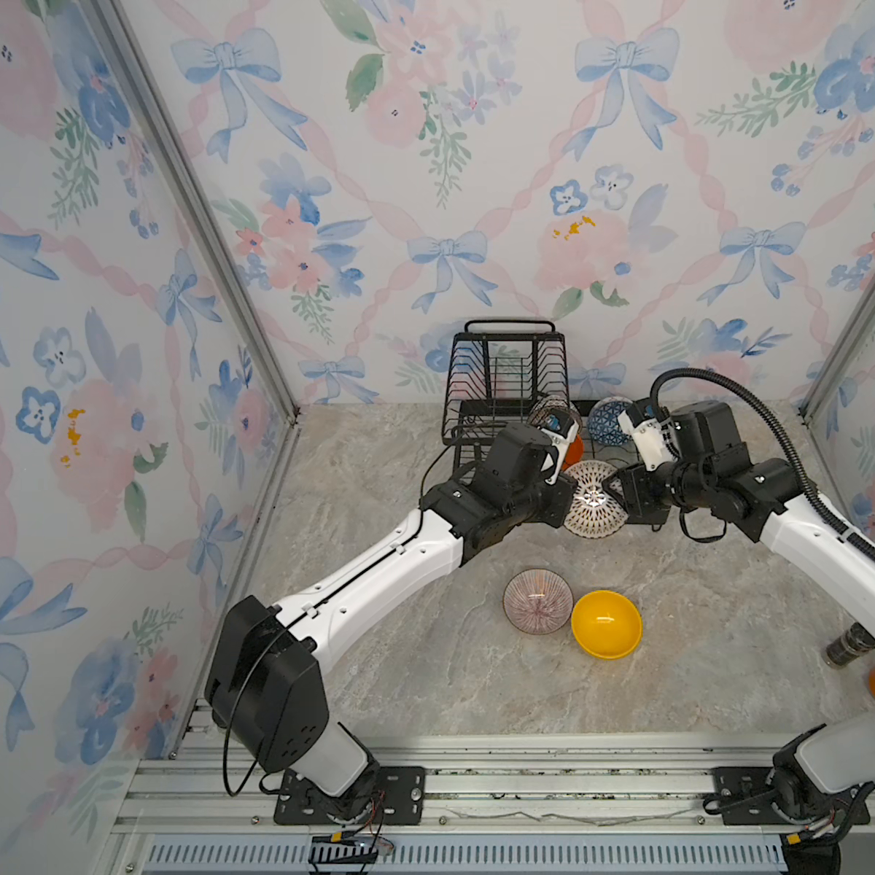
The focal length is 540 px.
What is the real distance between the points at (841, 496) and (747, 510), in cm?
73.1
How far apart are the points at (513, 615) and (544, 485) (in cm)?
29.6
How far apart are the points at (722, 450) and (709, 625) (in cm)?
43.4
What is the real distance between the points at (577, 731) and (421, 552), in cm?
46.1
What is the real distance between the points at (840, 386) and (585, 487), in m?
0.721
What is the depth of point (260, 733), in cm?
44.1
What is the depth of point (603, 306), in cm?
107.3
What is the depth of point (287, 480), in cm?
111.9
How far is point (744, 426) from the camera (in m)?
1.206
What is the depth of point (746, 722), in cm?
81.9
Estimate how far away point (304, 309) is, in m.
1.073
